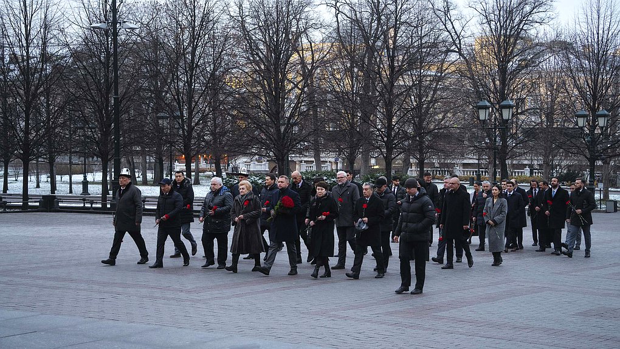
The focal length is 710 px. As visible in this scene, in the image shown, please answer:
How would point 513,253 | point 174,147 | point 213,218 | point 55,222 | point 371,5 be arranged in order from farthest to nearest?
point 174,147 → point 371,5 → point 55,222 → point 513,253 → point 213,218

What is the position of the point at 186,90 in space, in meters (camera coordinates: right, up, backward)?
(-6.37, 4.32, -36.75)

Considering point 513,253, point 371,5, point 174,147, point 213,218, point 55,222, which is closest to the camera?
point 213,218

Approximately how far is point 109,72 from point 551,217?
81.0ft

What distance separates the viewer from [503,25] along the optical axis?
36.6 m

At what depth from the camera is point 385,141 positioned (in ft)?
99.7

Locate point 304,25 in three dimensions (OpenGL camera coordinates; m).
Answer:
(-0.30, 7.69, -37.00)

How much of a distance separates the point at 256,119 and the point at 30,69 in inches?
470

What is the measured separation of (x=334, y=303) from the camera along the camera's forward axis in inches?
391

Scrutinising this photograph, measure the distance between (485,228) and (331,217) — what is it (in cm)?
681

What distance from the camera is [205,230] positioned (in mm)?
13719

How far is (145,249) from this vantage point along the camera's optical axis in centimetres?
1446

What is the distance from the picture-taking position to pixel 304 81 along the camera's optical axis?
3678 cm

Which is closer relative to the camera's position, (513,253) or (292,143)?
(513,253)

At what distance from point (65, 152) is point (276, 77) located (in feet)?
41.1

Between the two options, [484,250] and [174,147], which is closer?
[484,250]

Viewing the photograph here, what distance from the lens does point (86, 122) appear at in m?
34.7

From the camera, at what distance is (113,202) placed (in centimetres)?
2703

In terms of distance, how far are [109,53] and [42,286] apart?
25.0 metres

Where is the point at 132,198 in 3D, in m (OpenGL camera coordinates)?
(-3.52, -0.48, -14.19)

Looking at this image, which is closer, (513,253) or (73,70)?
(513,253)

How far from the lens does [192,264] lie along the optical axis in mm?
14602

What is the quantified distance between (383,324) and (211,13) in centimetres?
2959
